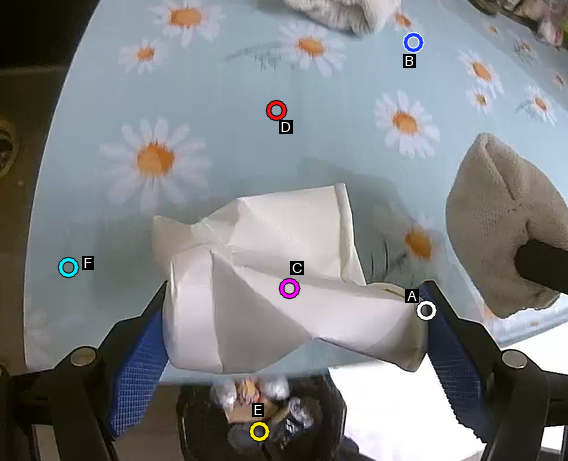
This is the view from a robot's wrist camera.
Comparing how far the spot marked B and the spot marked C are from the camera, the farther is the spot marked B.
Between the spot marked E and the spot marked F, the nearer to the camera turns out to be the spot marked F.
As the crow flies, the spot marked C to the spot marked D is 17.1 centimeters.
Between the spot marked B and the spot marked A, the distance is 30.3 centimeters.
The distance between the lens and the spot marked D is 23.1 centimeters.
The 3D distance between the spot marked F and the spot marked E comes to 49.8 centimeters.
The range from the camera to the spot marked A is 9.8 centimeters.
